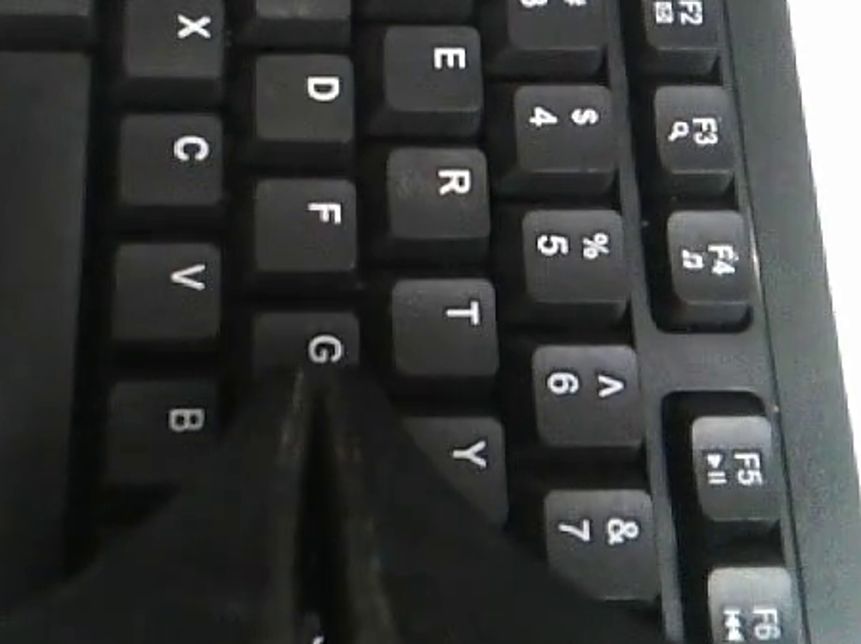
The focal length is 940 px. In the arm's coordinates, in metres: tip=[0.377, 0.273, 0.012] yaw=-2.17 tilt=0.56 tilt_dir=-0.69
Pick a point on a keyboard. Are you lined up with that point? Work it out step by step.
Keyboard: at (238, 92)
Where the gripper would land: (311, 483)
Gap right in the image ≈ -0.012 m
Gap up in the image ≈ 0.056 m
Image right, in the arm's axes = (cos(yaw), sin(yaw)) = (cos(-2.17), sin(-2.17)) = (-0.564, -0.826)
Image up, in the arm's axes = (-sin(yaw), cos(yaw)) = (0.826, -0.564)
Move = gap right × image right + gap up × image up = -0.012 × (-0.564, -0.826) + 0.056 × (0.826, -0.564) = (0.053, -0.022) m
Goal = tip + move = (0.377, 0.273) + (0.053, -0.022) = (0.430, 0.251) m
Distance to move = √(0.053² + (-0.022)²) = 0.057 m
Lined up (within 0.02 m)? 0.057 ≥ 0.02, so no
